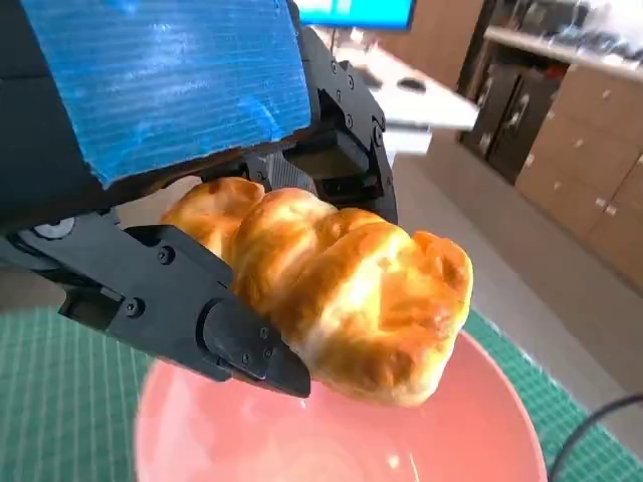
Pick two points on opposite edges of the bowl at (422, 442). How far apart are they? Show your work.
Physical size ≈ 19.0 cm
Edges: (139, 407), (523, 407)
Apparent size = 523 − 139 = 384 px
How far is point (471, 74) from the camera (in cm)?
297.5
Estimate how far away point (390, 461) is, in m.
0.247
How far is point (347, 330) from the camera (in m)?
0.103
